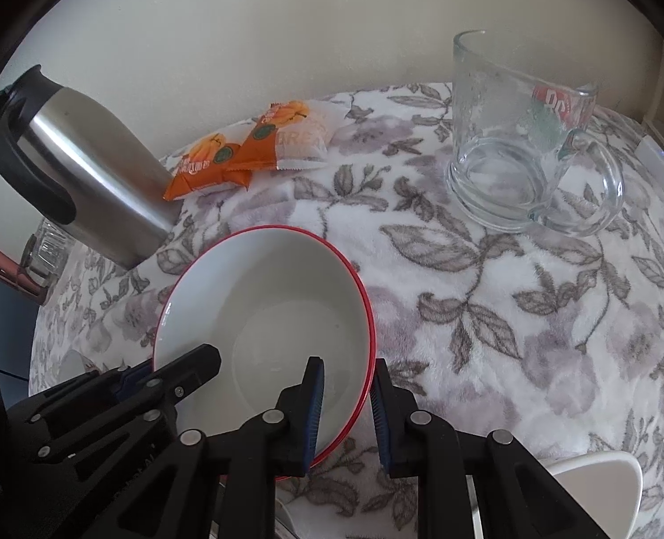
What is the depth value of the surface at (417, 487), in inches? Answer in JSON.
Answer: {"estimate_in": 4.2}
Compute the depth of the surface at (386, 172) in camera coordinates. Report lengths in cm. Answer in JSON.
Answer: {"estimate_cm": 19.9}
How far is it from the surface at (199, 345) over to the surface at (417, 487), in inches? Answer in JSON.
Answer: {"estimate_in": 5.9}
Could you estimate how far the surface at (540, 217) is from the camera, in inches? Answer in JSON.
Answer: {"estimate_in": 5.8}
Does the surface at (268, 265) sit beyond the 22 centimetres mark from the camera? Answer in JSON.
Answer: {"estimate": false}
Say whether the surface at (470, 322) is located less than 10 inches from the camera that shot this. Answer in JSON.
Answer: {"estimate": true}
